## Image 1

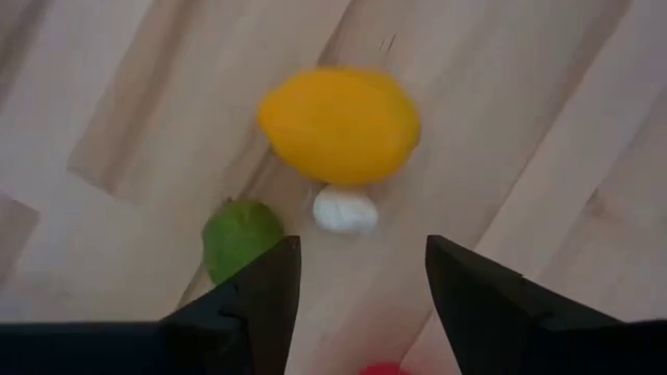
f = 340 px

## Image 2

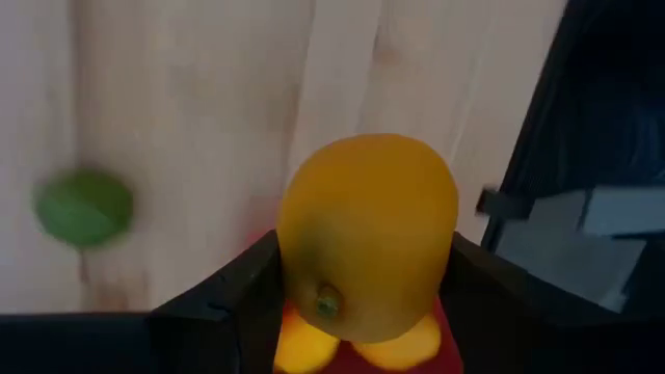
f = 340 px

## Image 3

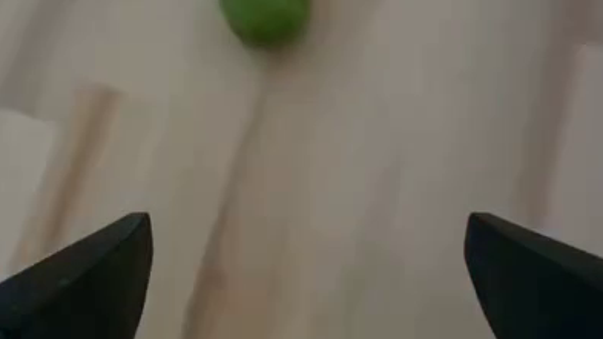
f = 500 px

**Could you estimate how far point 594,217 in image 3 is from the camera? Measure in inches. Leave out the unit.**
8.9

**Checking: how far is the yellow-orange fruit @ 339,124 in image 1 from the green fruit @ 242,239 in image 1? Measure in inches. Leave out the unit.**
2.9

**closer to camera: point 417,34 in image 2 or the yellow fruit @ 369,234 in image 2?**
yellow fruit @ 369,234 in image 2

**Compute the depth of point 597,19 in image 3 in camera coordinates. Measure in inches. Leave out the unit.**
9.6

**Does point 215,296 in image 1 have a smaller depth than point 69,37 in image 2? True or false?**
true

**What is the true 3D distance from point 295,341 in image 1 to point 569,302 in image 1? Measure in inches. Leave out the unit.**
7.0

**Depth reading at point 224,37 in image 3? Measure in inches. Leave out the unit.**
10.0

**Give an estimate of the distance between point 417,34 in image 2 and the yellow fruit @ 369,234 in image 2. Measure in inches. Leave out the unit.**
8.5

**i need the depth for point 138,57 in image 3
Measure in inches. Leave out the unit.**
10.0

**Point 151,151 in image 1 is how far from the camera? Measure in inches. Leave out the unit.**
7.5

